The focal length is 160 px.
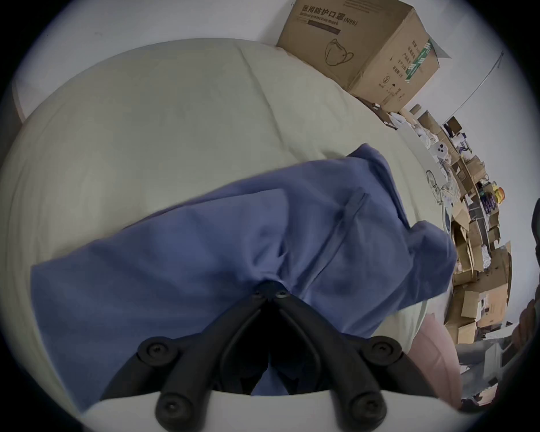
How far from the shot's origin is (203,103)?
163 millimetres

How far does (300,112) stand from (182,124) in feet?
0.558

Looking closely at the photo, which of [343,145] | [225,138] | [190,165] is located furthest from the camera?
[343,145]

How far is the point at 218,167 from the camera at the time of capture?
0.132m

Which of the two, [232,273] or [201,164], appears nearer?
[232,273]

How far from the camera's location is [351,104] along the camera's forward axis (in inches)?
13.92

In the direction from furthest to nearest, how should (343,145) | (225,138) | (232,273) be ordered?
(343,145) > (225,138) > (232,273)

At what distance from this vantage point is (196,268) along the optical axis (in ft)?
0.311

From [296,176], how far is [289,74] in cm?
36.2

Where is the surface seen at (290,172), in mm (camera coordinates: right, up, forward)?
(19, 41, 149)

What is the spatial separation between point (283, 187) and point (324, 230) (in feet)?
0.175

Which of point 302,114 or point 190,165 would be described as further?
point 302,114

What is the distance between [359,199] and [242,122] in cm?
15.6

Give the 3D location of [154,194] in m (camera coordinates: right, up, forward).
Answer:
(-0.090, 0.017, 0.106)

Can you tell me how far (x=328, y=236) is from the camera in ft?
0.462

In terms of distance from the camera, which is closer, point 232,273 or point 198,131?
point 232,273

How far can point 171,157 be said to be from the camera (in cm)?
12.1

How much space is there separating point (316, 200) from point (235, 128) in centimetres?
11.4

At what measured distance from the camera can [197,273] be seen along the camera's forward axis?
3.73 inches

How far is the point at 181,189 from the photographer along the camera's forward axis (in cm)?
11.5

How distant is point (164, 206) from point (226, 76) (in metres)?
0.265

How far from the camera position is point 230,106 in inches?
6.83

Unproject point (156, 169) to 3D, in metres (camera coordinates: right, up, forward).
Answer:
(-0.095, 0.039, 0.113)
